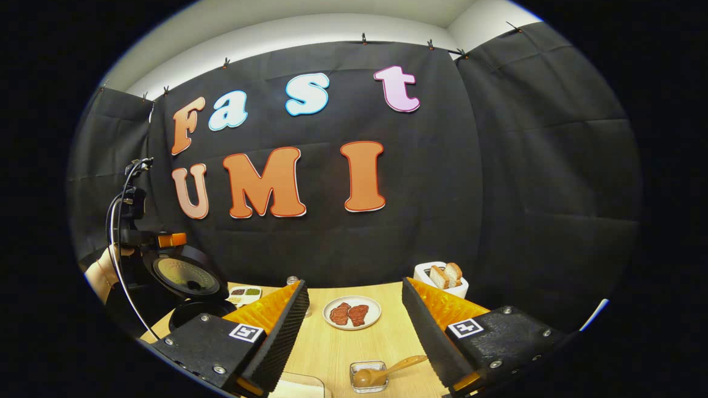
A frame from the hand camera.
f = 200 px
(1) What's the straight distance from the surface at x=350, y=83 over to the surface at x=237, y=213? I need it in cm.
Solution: around 79.0 centimeters
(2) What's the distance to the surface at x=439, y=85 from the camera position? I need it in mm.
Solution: around 701 millimeters
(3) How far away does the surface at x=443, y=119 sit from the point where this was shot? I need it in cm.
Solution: around 72.5 centimeters
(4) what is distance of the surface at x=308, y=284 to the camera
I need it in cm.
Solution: around 80.4 centimeters
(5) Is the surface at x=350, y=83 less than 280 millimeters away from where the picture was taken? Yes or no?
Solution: no
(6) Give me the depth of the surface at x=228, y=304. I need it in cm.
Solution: around 40.2 centimeters
